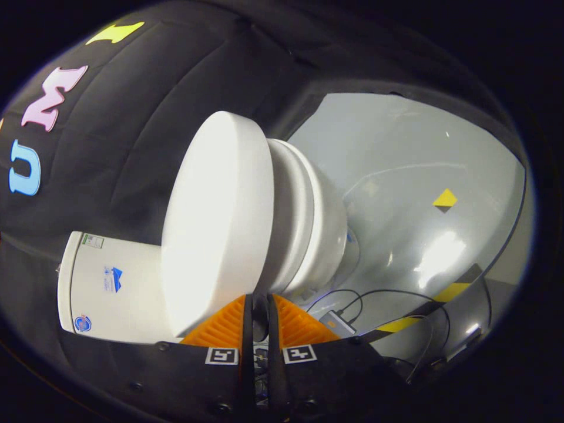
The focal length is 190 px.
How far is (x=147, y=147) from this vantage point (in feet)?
1.997

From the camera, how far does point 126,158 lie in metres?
0.568

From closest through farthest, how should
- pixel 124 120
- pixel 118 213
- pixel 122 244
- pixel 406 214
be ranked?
pixel 406 214
pixel 122 244
pixel 124 120
pixel 118 213

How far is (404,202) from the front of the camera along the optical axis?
0.338m

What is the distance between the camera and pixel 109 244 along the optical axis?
374 mm

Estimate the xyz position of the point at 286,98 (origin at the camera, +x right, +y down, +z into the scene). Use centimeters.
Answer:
(4.9, -68.1, 83.1)

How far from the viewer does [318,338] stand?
7.7 centimetres

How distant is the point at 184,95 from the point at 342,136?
2.087 feet

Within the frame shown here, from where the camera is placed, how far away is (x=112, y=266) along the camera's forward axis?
32.9cm

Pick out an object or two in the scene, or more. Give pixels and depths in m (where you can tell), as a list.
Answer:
- small grey box (338,322)
- bowl (328,235)
- yellow-and-black tape strip (440,297)
- yellow diamond marker (445,200)
- tank (111,287): 0.280 m
- glossy grey floor (405,176): 0.348 m

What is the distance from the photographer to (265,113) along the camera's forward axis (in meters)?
0.833

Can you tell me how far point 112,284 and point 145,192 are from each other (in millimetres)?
602

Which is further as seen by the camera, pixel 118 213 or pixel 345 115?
pixel 118 213

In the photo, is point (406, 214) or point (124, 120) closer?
point (406, 214)

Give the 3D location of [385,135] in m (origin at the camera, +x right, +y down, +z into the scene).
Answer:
(0.284, -0.229, 0.407)

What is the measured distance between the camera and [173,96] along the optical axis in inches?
20.45

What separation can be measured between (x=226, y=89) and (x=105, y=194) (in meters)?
0.790

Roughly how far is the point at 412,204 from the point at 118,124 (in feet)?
3.239
